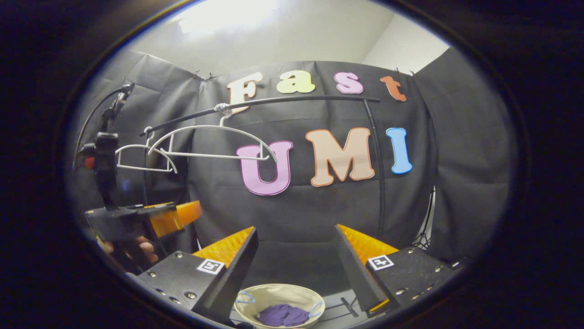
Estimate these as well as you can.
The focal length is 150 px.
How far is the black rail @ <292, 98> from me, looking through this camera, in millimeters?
395mm.

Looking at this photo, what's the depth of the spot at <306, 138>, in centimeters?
69.8cm.

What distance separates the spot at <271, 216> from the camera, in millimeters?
712mm.

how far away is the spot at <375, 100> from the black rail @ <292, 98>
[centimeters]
29.1cm.

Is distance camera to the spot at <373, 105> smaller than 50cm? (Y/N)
N.

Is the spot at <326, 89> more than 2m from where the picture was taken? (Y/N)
N.

